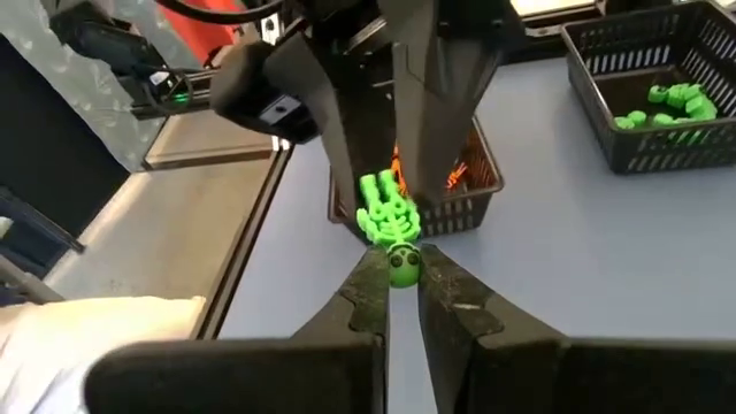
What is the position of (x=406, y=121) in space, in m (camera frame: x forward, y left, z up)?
(0.117, -0.013, 0.026)

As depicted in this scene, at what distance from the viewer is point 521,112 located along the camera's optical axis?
1.145 ft

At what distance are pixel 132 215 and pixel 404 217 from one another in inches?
74.38

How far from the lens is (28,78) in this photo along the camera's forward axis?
1451 millimetres

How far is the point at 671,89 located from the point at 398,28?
0.973 feet

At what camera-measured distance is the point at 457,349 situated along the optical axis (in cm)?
7.0

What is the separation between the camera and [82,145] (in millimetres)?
1664

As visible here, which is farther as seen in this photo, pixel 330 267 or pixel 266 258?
pixel 266 258

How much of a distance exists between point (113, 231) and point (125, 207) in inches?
5.72

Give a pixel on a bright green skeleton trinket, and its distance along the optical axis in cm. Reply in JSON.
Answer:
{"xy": [389, 224], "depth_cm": 11.7}

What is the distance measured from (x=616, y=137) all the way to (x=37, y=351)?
79.1 centimetres

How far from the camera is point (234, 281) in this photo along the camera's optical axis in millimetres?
296

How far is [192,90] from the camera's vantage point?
1.712 ft

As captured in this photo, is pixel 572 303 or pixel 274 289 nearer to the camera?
pixel 572 303

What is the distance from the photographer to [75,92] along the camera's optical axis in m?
1.577

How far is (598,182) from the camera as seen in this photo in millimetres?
274

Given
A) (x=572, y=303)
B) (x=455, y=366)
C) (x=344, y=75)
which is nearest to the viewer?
(x=455, y=366)

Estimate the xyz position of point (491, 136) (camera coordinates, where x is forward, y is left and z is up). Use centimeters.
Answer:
(33.6, -11.4, 6.2)
